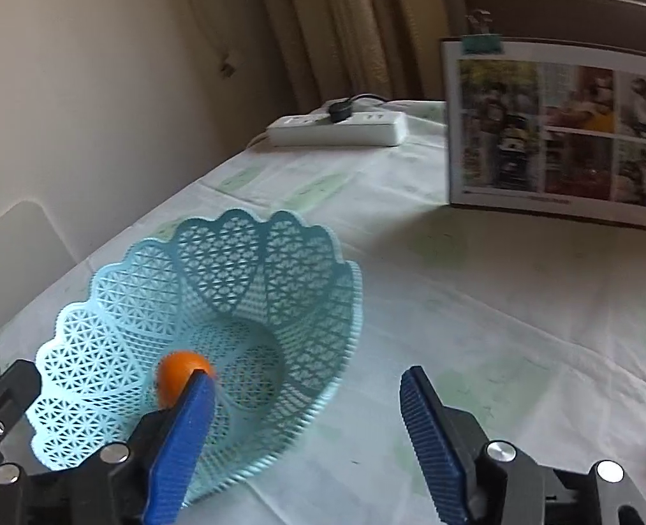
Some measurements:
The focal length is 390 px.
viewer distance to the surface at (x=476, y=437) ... 8.1 cm
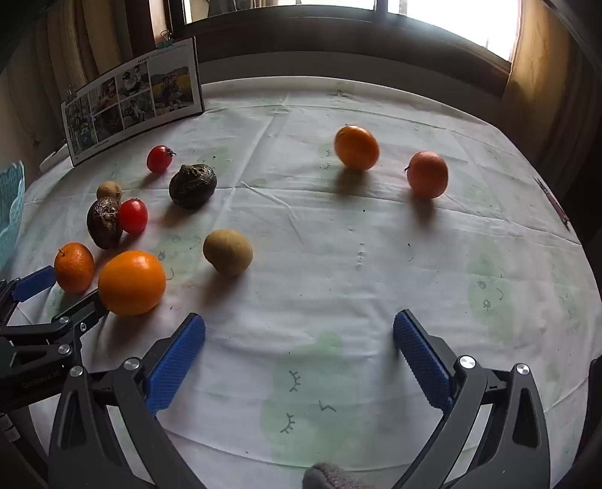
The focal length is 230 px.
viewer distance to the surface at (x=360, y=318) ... 11.3 cm
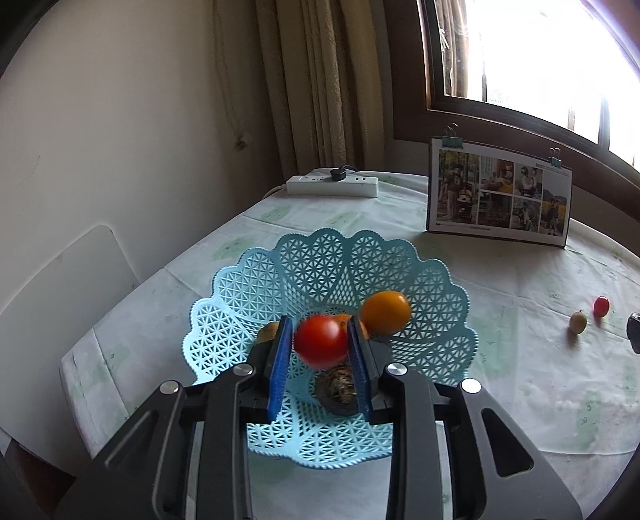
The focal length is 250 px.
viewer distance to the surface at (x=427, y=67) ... 54.7 cm
